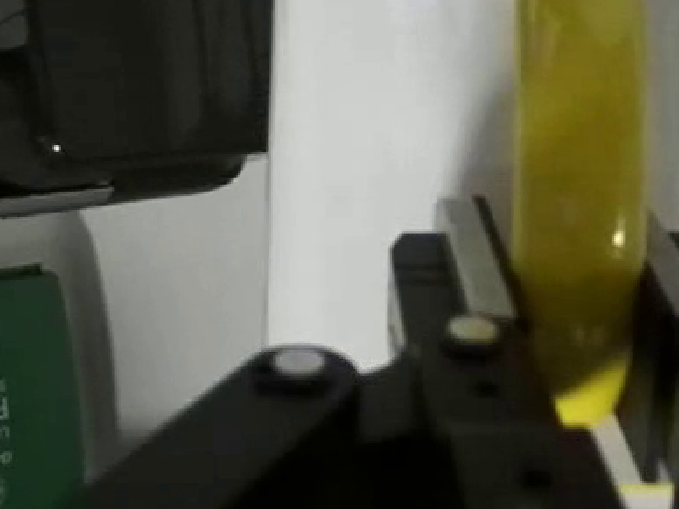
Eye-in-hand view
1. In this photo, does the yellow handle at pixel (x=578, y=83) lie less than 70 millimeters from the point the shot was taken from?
Nope
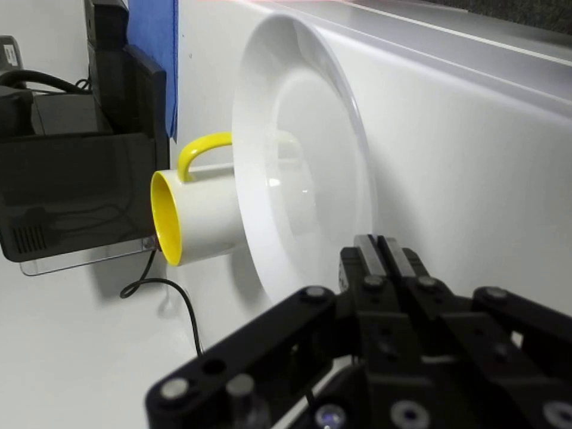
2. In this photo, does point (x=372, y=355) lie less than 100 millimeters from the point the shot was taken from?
Yep
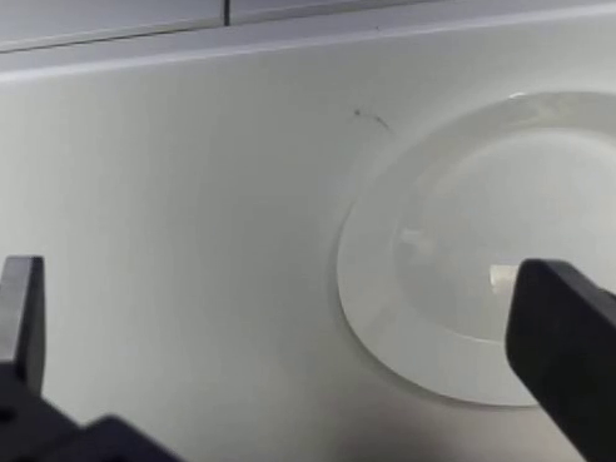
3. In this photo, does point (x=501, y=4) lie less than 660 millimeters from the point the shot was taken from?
Yep
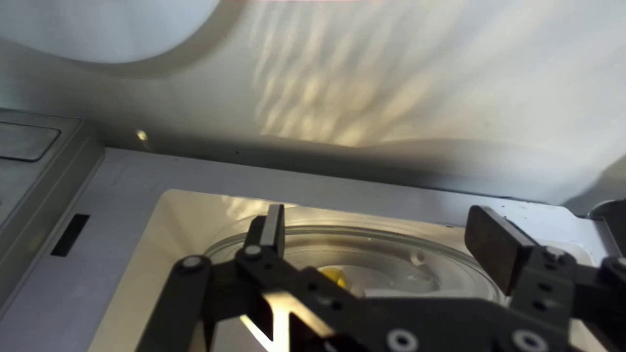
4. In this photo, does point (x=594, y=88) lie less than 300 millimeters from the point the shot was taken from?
Yep
